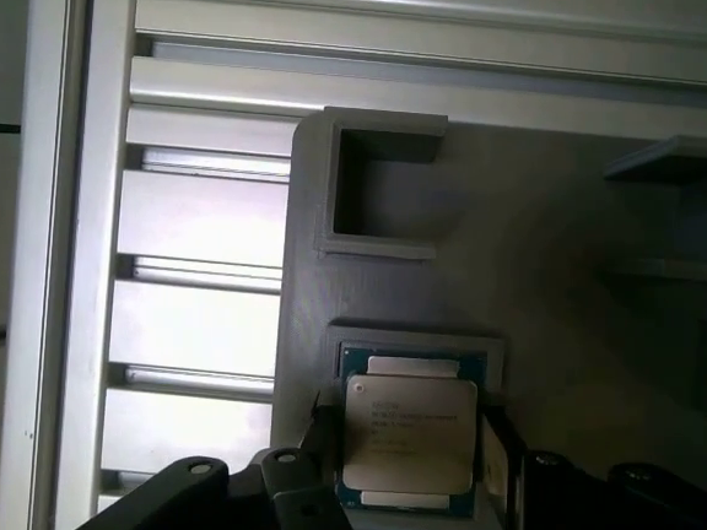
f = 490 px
Of the cpu seen at [409, 434] and the slatted table seen at [199, 232], the one farther from the camera is the slatted table.
Of the spot at [404, 501] and the spot at [506, 512], the one farther from the camera is the spot at [404, 501].
Of the spot at [638, 485] and the spot at [189, 37], the one farther from the camera is the spot at [189, 37].
Of the spot at [638, 274] and the spot at [453, 322], the one farther from the camera is the spot at [453, 322].
The Euclidean distance from the cpu seen at [409, 434] to the slatted table seen at [199, 232] measures 4.0 inches.
